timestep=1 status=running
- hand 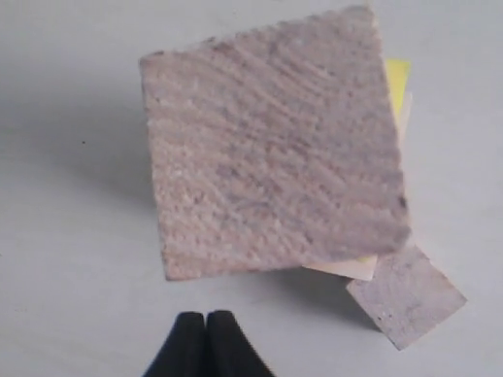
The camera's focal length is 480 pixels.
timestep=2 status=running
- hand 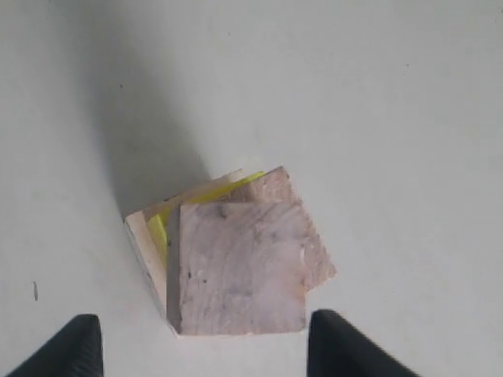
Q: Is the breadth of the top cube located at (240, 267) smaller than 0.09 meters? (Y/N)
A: Y.
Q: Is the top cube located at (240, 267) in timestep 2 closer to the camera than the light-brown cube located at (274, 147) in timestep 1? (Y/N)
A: N.
